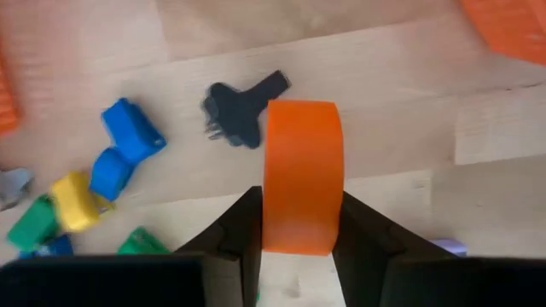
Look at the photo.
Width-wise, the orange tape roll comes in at 0.02 meters.
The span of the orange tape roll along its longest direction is 0.05 meters.
